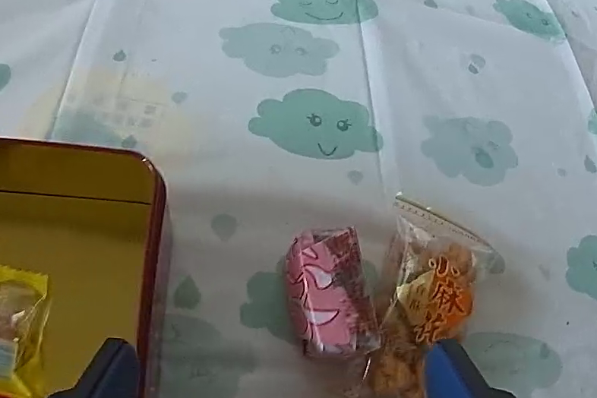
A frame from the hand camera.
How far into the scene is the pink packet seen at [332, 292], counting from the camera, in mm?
Seen from the camera, the pink packet seen at [332, 292] lies at a depth of 172 mm.

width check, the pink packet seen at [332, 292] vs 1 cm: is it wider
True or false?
True

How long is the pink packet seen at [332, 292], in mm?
The longest measurement of the pink packet seen at [332, 292] is around 50 mm.

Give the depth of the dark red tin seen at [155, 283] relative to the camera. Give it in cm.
The z-distance from the camera to the dark red tin seen at [155, 283] is 15.4 cm.

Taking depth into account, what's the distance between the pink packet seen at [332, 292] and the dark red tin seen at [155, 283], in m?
Going straight from the pink packet seen at [332, 292] to the dark red tin seen at [155, 283] covers 0.064 m.

